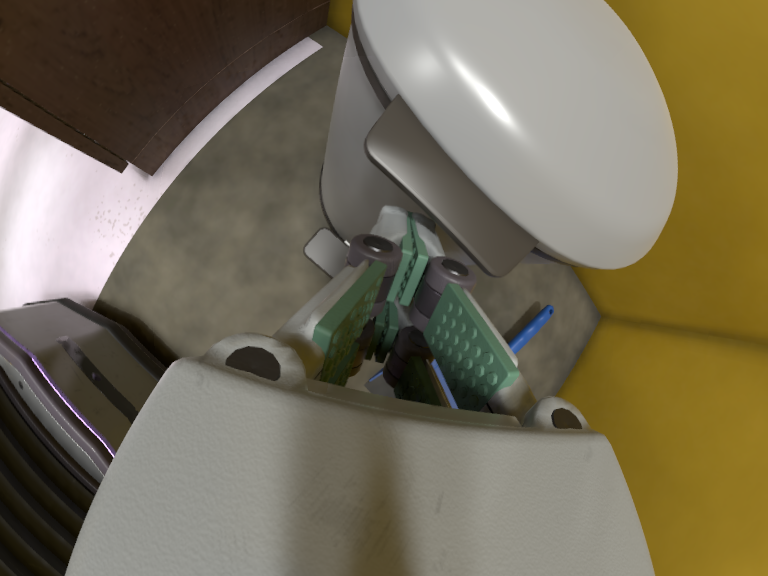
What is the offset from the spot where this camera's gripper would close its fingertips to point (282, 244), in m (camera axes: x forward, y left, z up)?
(0.288, 0.154, 0.058)

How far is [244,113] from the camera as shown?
1.260 ft

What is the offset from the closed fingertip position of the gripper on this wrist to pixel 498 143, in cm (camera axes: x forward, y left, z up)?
(-4.4, -3.4, 4.2)

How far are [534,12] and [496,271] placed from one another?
10.9 centimetres

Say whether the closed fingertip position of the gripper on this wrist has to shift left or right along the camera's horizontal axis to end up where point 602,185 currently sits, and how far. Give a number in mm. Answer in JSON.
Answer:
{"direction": "right", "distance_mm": 82}

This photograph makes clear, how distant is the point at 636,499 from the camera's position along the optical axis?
0.262m

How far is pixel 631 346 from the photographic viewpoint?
0.472 meters

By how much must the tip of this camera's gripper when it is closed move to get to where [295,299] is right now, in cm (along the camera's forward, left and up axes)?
(29.7, 13.5, -2.3)

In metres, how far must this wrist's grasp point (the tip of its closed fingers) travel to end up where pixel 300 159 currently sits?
0.368

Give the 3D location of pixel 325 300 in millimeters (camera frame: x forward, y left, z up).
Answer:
(58, 12, -2)

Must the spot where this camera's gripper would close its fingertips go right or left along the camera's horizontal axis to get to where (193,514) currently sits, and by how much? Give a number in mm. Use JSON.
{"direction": "left", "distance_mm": 22}

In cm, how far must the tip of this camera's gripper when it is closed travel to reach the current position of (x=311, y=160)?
36.5

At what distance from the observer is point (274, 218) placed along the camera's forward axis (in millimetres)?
411

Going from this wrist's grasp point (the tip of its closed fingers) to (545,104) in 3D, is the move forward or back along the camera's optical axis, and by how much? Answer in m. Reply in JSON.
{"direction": "back", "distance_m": 0.050}

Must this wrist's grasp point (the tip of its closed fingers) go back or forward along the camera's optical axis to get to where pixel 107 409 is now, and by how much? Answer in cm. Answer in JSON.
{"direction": "forward", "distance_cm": 5.8}

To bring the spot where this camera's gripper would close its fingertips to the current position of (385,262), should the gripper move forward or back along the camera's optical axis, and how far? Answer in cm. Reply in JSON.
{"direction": "back", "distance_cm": 4.9}

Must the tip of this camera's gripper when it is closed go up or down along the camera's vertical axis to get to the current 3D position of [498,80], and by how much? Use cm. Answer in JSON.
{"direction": "up", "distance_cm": 6.3}

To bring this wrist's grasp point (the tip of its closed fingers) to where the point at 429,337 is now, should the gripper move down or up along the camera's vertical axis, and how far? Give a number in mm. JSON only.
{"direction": "down", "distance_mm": 21}

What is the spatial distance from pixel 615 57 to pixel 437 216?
125mm

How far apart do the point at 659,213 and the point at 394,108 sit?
0.479 feet
